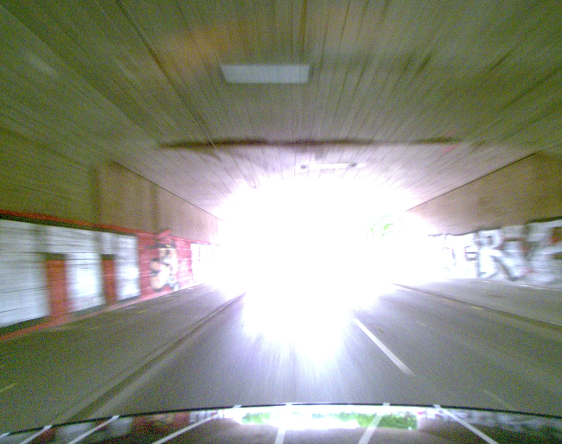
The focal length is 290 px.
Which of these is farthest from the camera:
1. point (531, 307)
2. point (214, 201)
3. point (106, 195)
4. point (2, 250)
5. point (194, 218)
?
point (194, 218)

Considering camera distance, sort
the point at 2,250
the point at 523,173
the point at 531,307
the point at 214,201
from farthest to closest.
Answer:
the point at 214,201, the point at 523,173, the point at 531,307, the point at 2,250

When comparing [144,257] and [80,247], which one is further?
[144,257]

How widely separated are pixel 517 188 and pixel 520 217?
108 cm

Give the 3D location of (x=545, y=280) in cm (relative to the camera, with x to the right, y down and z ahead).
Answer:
(893, 198, 926)

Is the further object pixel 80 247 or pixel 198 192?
pixel 198 192

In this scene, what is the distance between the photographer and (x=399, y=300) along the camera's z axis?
981cm

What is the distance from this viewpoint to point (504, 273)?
1119 centimetres

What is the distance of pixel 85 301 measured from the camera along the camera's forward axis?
7614 millimetres

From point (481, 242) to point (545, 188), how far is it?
12.2ft

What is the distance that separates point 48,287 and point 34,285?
14.5 inches

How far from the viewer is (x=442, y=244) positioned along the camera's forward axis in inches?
631

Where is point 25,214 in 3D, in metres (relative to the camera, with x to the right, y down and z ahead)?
(-5.35, -0.11, 6.29)

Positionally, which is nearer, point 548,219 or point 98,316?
point 98,316

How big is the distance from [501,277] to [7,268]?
50.6ft

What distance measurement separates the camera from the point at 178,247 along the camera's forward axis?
14086 millimetres

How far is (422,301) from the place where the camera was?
9.34 meters

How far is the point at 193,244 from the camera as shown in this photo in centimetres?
1621

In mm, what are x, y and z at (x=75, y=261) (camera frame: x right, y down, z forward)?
(-5251, 1058, 7467)

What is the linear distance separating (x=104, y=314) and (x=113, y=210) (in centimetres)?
321

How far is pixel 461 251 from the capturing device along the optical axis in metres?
14.1

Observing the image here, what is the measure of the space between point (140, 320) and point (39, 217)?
3.34 metres

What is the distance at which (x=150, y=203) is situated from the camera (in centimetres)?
1184
